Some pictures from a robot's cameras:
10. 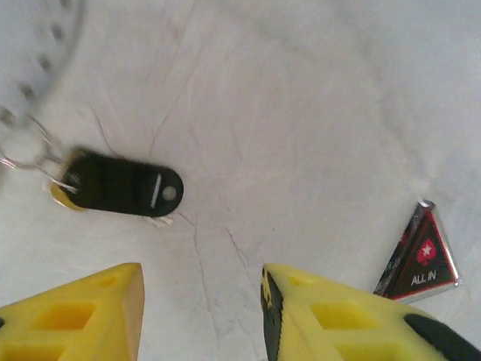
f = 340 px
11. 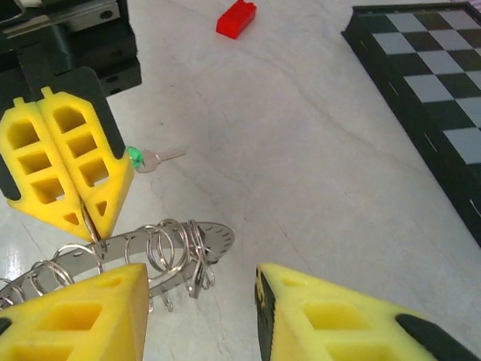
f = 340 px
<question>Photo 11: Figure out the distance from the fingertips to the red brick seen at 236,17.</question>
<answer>44.0 cm.</answer>
